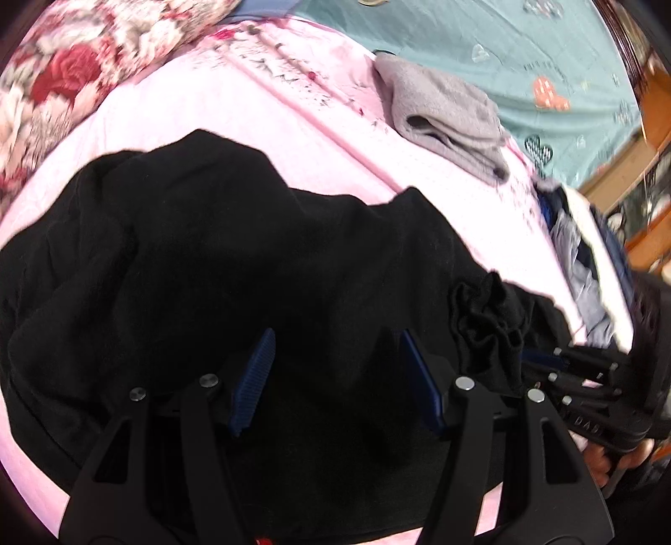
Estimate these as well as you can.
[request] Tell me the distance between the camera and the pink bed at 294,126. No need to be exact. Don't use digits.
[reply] twenty-three centimetres
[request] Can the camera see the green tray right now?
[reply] no
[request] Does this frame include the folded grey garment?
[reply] yes
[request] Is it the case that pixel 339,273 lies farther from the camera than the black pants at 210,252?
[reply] yes
